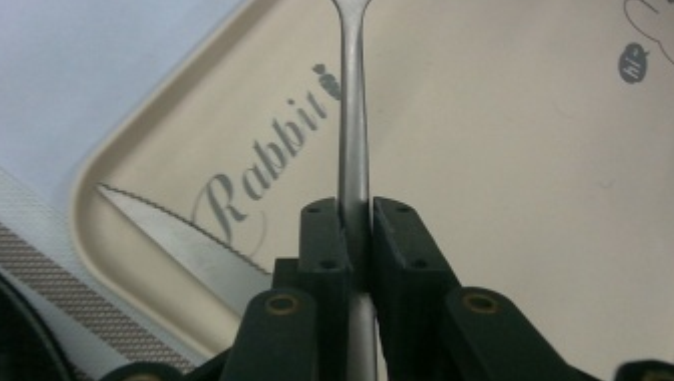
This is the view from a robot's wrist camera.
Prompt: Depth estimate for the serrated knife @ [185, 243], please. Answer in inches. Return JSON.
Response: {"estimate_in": 6.5}

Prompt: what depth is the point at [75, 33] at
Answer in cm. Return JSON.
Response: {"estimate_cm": 18.3}

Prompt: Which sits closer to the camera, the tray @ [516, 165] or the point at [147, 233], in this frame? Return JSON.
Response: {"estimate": "point at [147, 233]"}

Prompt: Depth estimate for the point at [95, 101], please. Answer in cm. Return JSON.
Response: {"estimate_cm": 17.6}

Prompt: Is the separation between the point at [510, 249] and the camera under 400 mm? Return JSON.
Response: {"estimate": true}

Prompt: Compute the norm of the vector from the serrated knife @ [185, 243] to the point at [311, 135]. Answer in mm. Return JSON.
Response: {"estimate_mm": 72}

